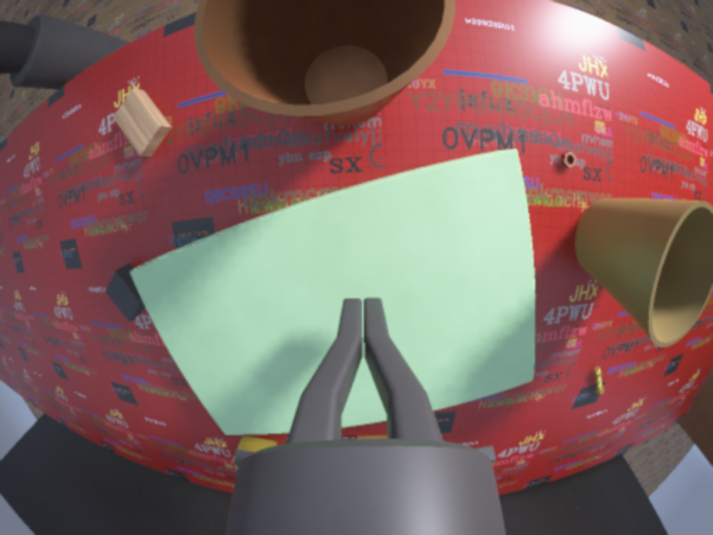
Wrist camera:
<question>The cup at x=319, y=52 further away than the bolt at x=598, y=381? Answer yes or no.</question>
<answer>No.</answer>
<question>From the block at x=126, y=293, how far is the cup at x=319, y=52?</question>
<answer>That's roughly 22.1 centimeters.</answer>
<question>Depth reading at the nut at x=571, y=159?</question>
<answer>It's 15.2 centimeters away.</answer>
